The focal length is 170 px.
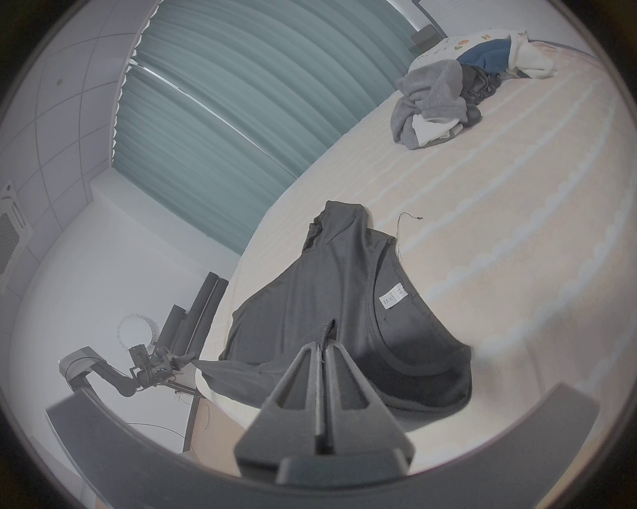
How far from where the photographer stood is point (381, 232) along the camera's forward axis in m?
0.261

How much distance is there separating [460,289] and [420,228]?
0.103m

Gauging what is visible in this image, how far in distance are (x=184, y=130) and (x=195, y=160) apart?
357 millimetres

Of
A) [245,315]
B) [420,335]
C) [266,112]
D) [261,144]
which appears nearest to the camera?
[420,335]

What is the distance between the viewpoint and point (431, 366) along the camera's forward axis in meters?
0.117

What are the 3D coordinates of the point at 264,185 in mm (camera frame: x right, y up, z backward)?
(-589, 766, -1788)

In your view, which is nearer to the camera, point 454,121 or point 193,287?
point 454,121

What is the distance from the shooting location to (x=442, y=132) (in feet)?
0.777

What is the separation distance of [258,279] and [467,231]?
622mm

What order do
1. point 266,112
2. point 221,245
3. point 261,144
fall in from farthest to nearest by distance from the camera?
point 221,245 → point 261,144 → point 266,112

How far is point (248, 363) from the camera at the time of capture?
34.2cm

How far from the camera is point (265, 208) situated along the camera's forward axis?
79.76 inches

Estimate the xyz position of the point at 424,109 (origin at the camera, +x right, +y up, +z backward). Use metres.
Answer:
(0.203, 0.278, -0.234)

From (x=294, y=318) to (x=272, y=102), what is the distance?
1.680 meters

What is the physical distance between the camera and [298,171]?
162.5cm

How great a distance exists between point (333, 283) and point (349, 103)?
5.092 ft

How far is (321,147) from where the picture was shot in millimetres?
1428

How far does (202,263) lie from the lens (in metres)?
2.166

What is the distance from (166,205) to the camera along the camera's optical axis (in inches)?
75.25

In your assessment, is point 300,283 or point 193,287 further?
point 193,287

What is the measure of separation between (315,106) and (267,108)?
41.2cm

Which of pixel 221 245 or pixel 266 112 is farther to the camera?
pixel 221 245

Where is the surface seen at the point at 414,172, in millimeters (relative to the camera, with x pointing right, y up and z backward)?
(181, 154, -280)
